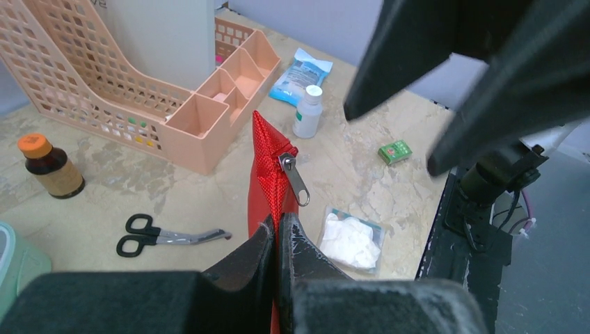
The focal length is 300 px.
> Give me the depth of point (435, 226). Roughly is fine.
I'd estimate 491 millimeters.
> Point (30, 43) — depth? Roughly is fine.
Roughly 391 millimeters.
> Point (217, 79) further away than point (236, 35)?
Nope
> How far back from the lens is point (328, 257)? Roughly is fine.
About 423 millimeters.
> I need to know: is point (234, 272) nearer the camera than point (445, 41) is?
Yep
